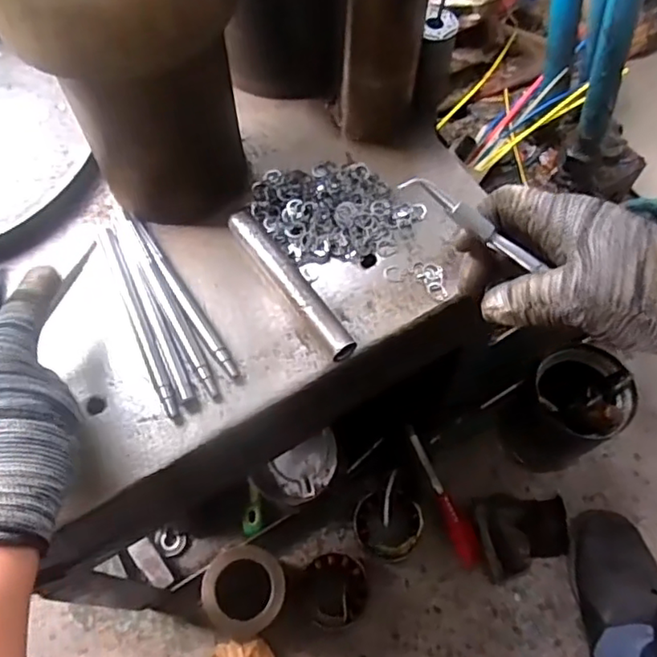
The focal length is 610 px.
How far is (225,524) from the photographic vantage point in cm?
78.0

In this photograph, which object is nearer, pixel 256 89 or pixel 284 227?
pixel 284 227

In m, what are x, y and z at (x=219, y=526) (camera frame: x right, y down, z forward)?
(-0.139, 0.253, 0.781)

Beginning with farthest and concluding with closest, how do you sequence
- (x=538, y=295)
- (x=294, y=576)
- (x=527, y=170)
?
(x=294, y=576), (x=527, y=170), (x=538, y=295)

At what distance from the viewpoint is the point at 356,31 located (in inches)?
17.61

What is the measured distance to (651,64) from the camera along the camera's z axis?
47.47 inches

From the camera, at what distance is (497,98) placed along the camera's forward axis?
680mm

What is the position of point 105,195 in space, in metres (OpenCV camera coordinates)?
(-0.181, -0.108, 0.495)

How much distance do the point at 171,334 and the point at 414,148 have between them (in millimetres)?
264

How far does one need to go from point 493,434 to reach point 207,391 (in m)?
0.55

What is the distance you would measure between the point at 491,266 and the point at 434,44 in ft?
0.70

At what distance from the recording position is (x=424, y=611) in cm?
76.3

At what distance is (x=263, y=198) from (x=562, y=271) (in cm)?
26.1

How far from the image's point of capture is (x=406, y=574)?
0.78 metres

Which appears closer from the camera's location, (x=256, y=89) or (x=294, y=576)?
(x=256, y=89)

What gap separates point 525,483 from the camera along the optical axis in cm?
83.7

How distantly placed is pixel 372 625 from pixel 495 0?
0.73m

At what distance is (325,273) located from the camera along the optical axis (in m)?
0.47

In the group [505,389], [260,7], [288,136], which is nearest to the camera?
[260,7]

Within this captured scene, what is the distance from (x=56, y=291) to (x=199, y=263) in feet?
0.35

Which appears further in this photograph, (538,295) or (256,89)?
(256,89)

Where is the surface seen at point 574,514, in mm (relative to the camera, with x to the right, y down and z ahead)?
(327, 247, 811)

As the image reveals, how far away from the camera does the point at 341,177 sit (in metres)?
0.50
